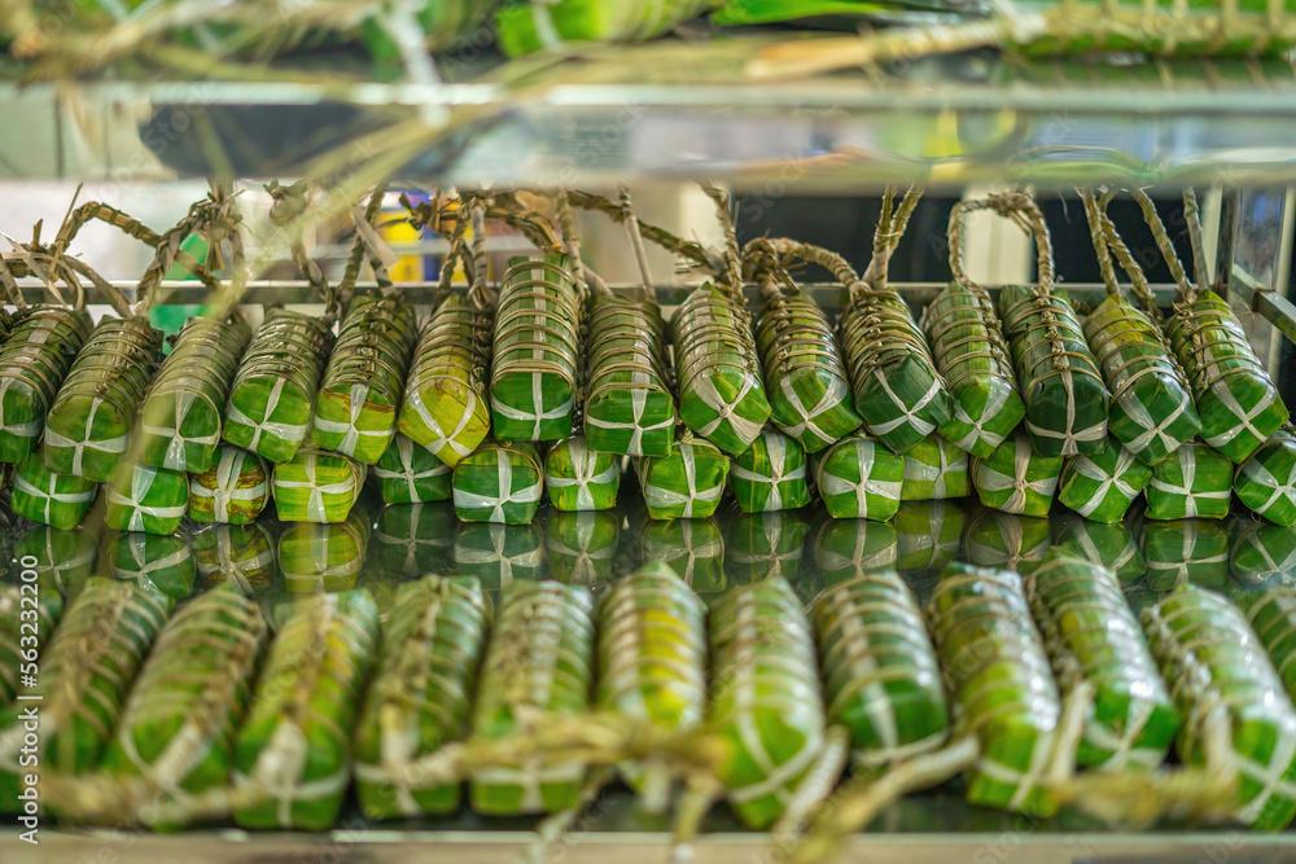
For the surface at column 397, row 710 and the surface at column 542, row 275, which is farther from the camera?
Answer:
the surface at column 542, row 275
Estimate the camera's range to the banana leaf wrapped rice cake near column 420, row 694.
Answer:
~1.026 meters
Range to the green banana leaf wrapper near column 997, row 685?
Answer:
~1.031 meters
Kindly provide the distance between the banana leaf wrapped rice cake near column 420, row 694 and the green banana leaf wrapper near column 997, row 685.
Answer:
~0.343 meters
How far does the surface at column 1286, row 656 lie from the point of view of this shot?
Answer:
~1.103 meters
What's the depth to the surface at column 957, row 720?
Answer:
~1.043 meters
